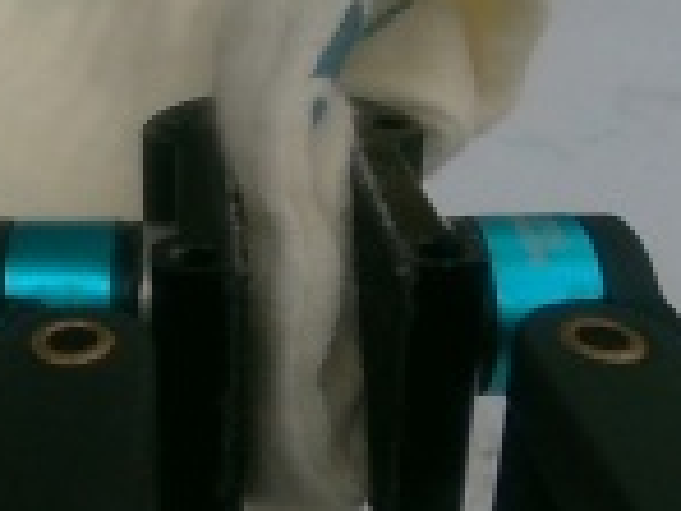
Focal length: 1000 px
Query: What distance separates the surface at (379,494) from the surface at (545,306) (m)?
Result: 0.022 metres.
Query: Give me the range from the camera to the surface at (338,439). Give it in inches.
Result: 3.6 inches.
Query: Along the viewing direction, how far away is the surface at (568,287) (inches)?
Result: 3.2 inches.
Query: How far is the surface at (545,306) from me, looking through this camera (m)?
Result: 0.081 metres.
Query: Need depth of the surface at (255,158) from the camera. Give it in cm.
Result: 9.5 centimetres.
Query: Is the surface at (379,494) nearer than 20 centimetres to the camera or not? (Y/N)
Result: Y.
